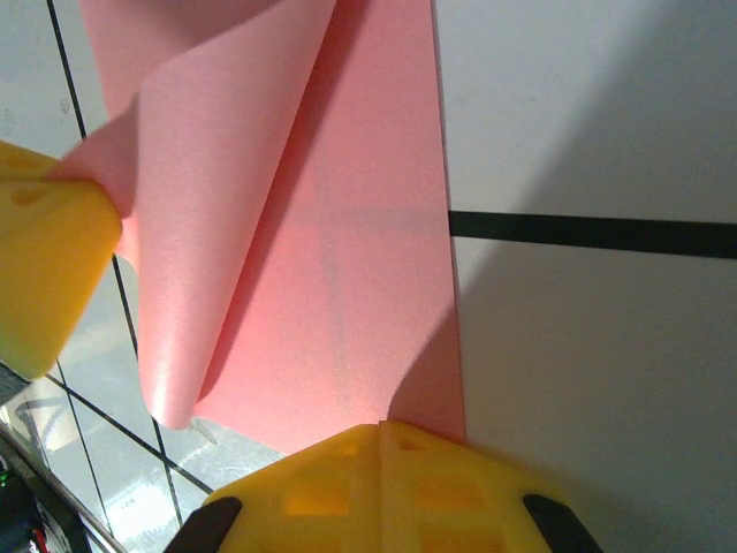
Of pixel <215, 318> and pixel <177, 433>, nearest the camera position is pixel <215, 318>.
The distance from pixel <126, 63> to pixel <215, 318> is 69 mm.
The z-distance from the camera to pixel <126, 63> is 114 mm.
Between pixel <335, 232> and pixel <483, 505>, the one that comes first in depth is pixel <483, 505>.
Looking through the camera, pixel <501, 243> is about 66 mm away.
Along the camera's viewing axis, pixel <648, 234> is 54 mm out.
